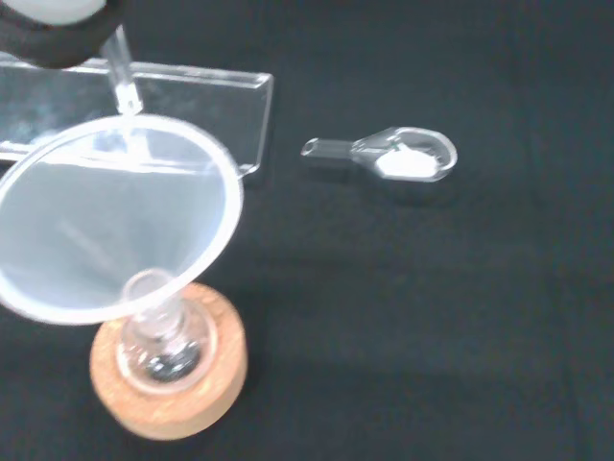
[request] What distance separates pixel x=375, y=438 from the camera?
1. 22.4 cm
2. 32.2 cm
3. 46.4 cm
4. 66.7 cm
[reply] 2
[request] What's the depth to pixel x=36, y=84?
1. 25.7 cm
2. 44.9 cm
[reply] 2
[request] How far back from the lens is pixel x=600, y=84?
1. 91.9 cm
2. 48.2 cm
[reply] 2
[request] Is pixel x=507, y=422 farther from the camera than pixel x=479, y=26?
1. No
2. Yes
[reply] 1
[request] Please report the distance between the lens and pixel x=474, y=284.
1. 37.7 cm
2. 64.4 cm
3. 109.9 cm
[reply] 1
